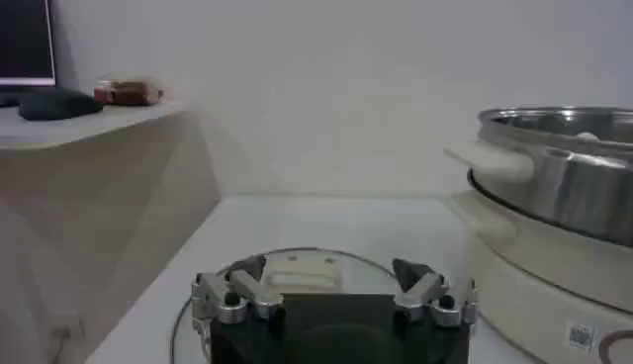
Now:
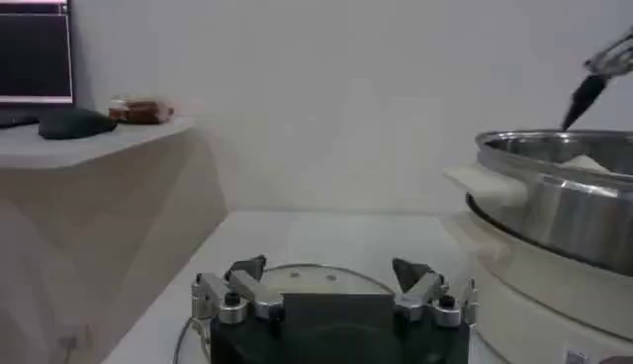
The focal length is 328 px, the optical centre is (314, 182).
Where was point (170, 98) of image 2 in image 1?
[160, 79]
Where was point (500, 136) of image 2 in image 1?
[502, 113]
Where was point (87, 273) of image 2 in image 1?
[78, 262]
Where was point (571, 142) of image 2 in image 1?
[573, 120]
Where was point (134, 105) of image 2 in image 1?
[121, 85]
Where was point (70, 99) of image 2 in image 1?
[52, 81]
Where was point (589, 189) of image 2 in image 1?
[596, 161]
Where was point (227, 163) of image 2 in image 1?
[220, 148]
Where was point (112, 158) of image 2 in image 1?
[100, 144]
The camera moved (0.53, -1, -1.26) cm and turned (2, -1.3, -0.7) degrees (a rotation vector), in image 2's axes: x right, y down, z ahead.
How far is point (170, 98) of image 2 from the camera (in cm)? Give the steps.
In image 1: (160, 79)
Lens distortion: small
Corrected for the turn = (160, 79) rotated by (-2, 1.3, 0.7) degrees = (172, 91)
Parallax in y = 91 - 98 = -7 px, too small to triangulate
Estimated depth: about 70.4 cm
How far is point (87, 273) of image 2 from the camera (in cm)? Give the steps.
In image 1: (78, 262)
Lens distortion: small
Corrected for the turn = (78, 262) rotated by (-2, 1.3, 0.7) degrees = (86, 270)
Parallax in y = 270 - 273 = -3 px, too small to triangulate
Estimated depth: about 85.1 cm
